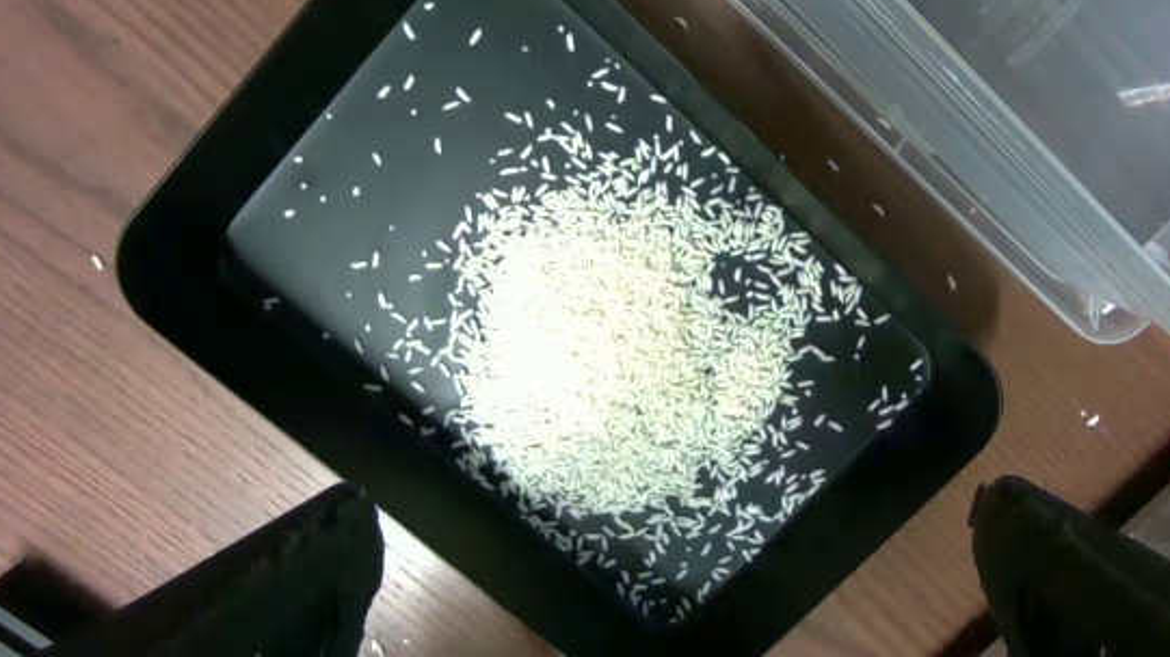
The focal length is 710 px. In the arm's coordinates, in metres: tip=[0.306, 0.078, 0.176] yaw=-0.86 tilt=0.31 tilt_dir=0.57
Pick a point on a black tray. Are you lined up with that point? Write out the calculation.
Black tray: pixel (187, 288)
Spot straight below the gripper: (648, 286)
Gap right in the picture ≈ -0.169 m
Gap up in the picture ≈ 0.000 m
Picture right, in the arm's axes = (cos(yaw), sin(yaw)) = (cos(-0.86), sin(-0.86)) = (0.652, -0.758)
Picture up, in the arm's axes = (-sin(yaw), cos(yaw)) = (0.758, 0.652)
Move = gap right × picture right + gap up × picture up = -0.169 × (0.652, -0.758) + 0.000 × (0.758, 0.652) = (-0.110, 0.128) m
Goal = tip + move = (0.306, 0.078) + (-0.110, 0.128) = (0.196, 0.206) m
Distance to move = √((-0.110)² + 0.128²) = 0.169 m
Lined up (within 0.02 m)? 0.169 ≥ 0.02, so no
